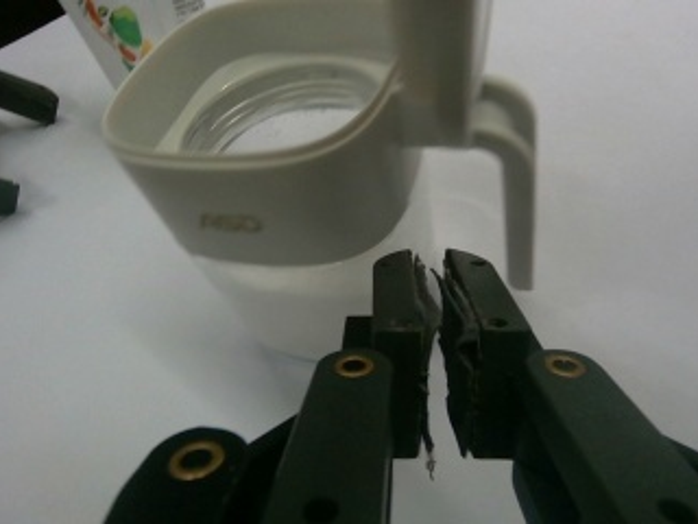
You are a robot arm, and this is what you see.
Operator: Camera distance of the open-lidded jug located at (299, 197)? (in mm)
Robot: 109
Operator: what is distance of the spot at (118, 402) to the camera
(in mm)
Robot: 194
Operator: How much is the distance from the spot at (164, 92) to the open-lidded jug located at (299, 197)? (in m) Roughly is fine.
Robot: 0.06
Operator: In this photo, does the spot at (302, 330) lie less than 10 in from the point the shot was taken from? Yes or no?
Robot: yes
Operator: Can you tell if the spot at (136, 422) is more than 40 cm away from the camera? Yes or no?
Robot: no
